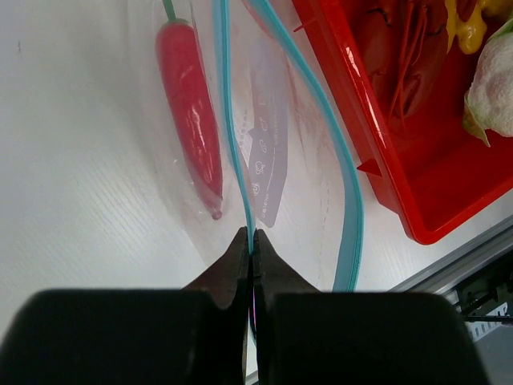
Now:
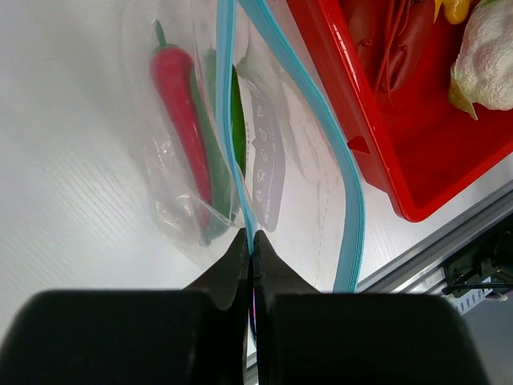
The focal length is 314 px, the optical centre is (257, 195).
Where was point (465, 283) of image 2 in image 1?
[480, 307]
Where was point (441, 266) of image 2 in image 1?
[454, 289]
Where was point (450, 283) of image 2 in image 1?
[464, 307]
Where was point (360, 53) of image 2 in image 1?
[374, 81]
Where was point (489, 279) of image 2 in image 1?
[505, 305]
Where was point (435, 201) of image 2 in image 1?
[446, 225]
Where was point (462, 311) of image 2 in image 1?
[477, 337]
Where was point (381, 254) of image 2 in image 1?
[393, 275]
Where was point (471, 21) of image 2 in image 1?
[484, 52]
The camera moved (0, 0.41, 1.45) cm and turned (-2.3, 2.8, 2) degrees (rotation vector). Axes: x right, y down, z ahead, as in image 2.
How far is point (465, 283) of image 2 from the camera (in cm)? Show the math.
Same point in image 1: (480, 307)
Lens distortion: small
Corrected for the turn = (480, 307) rotated by (2.3, -2.8, -2) degrees = (458, 282)
Parallax in x = 458 - 465 = -7 px, too small to triangulate
Estimated depth ≈ 43.7 cm
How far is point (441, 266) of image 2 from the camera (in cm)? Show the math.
Same point in image 1: (454, 289)
Lens distortion: small
Corrected for the turn = (454, 289) rotated by (2.3, -2.8, -2) degrees = (434, 267)
Parallax in x = 434 - 441 = -7 px, too small to triangulate
Estimated depth ≈ 42.6 cm
